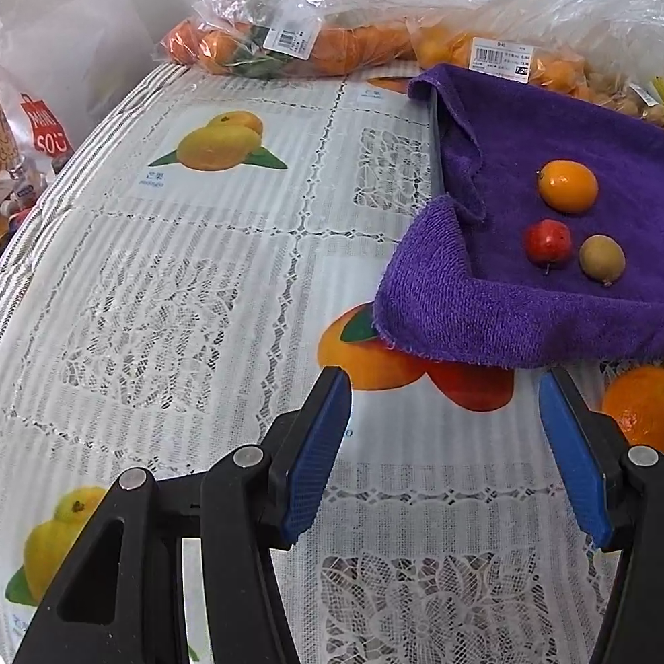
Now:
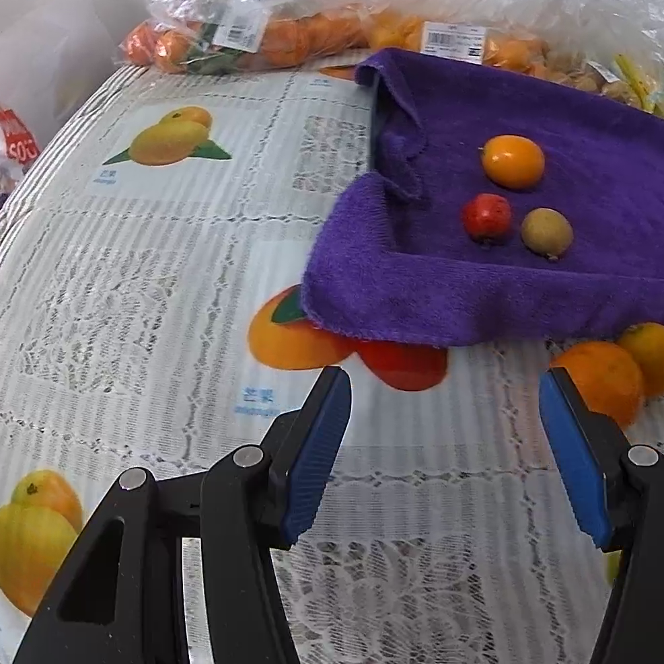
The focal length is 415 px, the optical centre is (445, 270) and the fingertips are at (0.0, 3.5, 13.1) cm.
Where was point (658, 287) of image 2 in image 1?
out of view
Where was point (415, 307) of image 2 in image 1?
[490, 331]
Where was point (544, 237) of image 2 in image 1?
[600, 264]
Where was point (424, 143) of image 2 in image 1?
[481, 163]
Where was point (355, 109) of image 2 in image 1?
[409, 124]
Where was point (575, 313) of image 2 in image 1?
[631, 339]
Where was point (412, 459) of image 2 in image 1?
[482, 477]
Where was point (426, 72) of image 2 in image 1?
[478, 90]
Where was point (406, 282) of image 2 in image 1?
[485, 307]
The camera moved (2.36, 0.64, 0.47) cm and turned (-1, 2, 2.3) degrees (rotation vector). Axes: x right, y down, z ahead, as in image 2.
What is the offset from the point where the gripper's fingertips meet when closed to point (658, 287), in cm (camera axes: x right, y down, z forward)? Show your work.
Same point in image 1: out of view, so can't triangulate
Estimated depth ≈ 17.1 cm
Right of the camera ≈ 9.7 cm
Down from the camera ≈ 0.8 cm
Offset = (right, down, depth) − fingertips = (9.7, 0.8, 17.1) − (0.0, 3.5, 13.1) = (9.7, -2.7, 4.0) cm
If I closed now, would that point be between the fingertips? no
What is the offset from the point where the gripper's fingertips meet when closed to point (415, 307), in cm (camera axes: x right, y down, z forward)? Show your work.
Same point in image 1: (490, 331)
Lens distortion: small
With the camera's turn undone = (490, 331) rotated by (1, -2, -2.3) degrees = (478, 322)
Disparity in x = 478 − 415 = 63 px
Pixels from centre = 478 − 445 = 33 px
Depth = (focal length × move right − pixels from centre × move ahead) / disparity = (415 × 2.36 − 33 × 0.47) / 63 = (979.4 − 15.51) / 63 = 963.89 / 63 = 15.3 cm
Right of the camera = (x − centre x) × depth / focal length = (415 − 445) × 15.3 / 415 = -1.1 cm
Down from the camera = (y − centre y) × depth / focal length = (307 − 270) × 15.3 / 415 = 1.4 cm
Offset = (right, down, depth) − fingertips = (-1.1, 1.4, 15.3) − (0.0, 3.5, 13.1) = (-1.1, -2.1, 2.2) cm
If I closed now, would that point be between the fingertips? no
